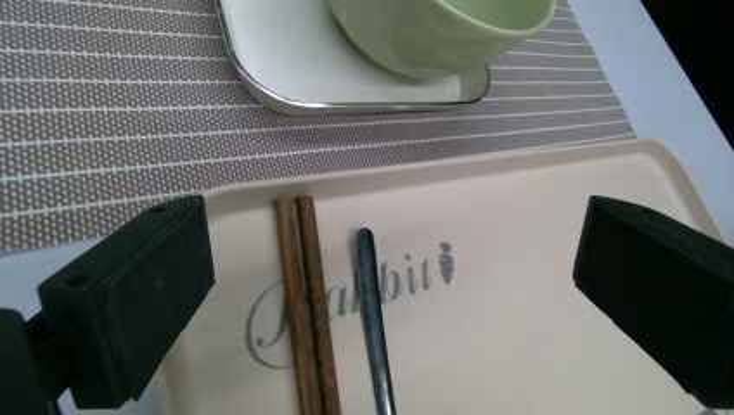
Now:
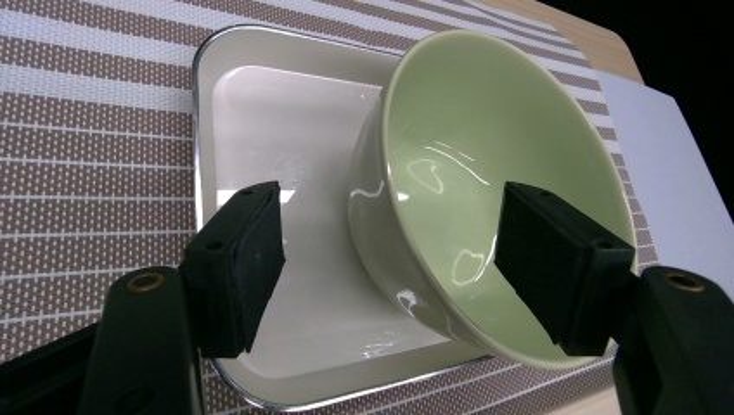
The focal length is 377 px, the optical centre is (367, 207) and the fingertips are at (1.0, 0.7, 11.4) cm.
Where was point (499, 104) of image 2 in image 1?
out of view
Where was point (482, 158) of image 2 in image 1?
out of view
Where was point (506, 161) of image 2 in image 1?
out of view
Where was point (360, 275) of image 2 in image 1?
[345, 52]
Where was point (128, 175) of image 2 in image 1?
out of view
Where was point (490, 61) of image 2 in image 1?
out of view
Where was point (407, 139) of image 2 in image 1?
out of view
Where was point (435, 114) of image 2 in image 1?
out of view
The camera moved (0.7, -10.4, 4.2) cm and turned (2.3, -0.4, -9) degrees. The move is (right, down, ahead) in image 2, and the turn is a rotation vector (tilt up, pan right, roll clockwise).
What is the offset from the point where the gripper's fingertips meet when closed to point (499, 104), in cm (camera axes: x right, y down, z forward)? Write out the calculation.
Same point in image 1: out of view, so can't triangulate
Estimated depth: about 17.0 cm
Right of the camera = (x - centre x) * depth / focal length = (499 - 367) * 17.0 / 377 = 6.0 cm
Down from the camera = (y - centre y) * depth / focal length = (104 - 207) * 17.0 / 377 = -4.6 cm
Offset = (right, down, depth) - fingertips = (6.0, -4.6, 17.0) - (1.0, 0.7, 11.4) = (5.0, -5.3, 5.6) cm
If I closed now, would that point be between the fingertips? no
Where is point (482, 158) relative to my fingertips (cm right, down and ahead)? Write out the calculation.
Same point in image 1: out of view, so can't triangulate
Estimated depth: about 19.0 cm
Right of the camera = (x - centre x) * depth / focal length = (482 - 367) * 19.0 / 377 = 5.8 cm
Down from the camera = (y - centre y) * depth / focal length = (158 - 207) * 19.0 / 377 = -2.5 cm
Offset = (right, down, depth) - fingertips = (5.8, -2.5, 19.0) - (1.0, 0.7, 11.4) = (4.8, -3.2, 7.6) cm
If I closed now, would that point be between the fingertips? no
